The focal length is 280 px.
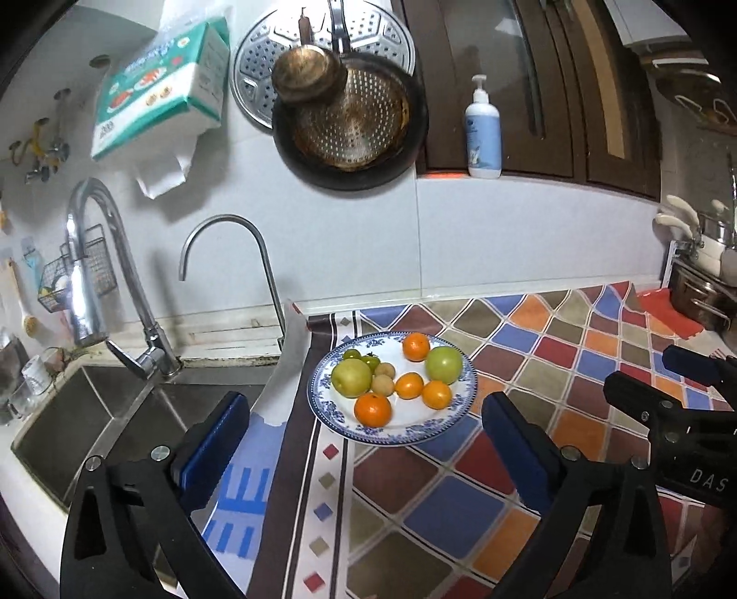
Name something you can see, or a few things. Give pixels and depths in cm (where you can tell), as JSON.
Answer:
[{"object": "checked worktop", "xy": [461, 507], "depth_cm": 19.9}, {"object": "blue-patterned plate", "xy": [465, 396], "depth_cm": 31.2}, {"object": "sink", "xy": [92, 415]}]

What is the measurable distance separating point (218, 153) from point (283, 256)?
216 mm

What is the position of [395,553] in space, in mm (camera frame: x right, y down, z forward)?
(25, 196, 169)

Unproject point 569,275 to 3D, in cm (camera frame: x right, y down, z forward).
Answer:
(41.5, -7.6, 46.3)

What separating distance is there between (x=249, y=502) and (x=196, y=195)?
18.34 inches

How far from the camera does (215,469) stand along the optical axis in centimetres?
7.2

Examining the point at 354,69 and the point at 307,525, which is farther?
the point at 354,69

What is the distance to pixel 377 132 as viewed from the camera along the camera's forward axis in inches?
12.83

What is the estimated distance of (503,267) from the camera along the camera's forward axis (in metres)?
0.46

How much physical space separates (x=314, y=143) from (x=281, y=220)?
139 millimetres

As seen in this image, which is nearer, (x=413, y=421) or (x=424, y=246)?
(x=413, y=421)

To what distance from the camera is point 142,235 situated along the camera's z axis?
421 millimetres

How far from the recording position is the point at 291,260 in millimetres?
456

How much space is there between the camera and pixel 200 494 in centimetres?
6.0

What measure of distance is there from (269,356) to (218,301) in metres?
0.15

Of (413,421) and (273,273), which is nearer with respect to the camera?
(413,421)

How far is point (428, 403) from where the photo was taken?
1.015 feet

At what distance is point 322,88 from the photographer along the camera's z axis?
26.9 cm
